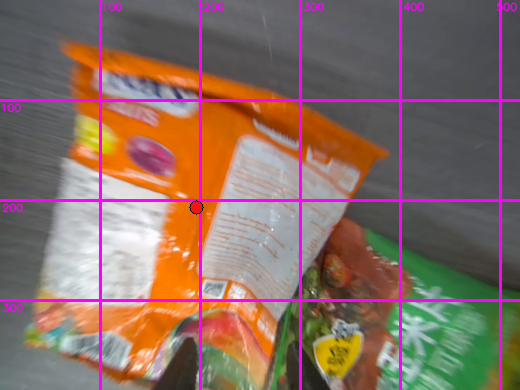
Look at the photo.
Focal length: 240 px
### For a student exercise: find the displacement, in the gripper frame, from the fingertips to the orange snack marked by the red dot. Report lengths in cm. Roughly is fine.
left: 2 cm, then up: 5 cm, then forward: 3 cm

